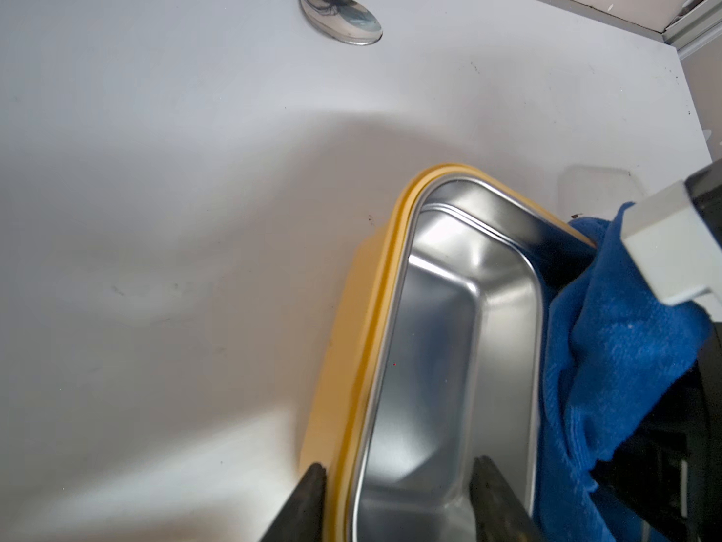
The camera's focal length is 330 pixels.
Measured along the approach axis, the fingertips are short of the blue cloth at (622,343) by 3.2 centimeters.
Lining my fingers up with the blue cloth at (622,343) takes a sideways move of 7.9 centimeters right.
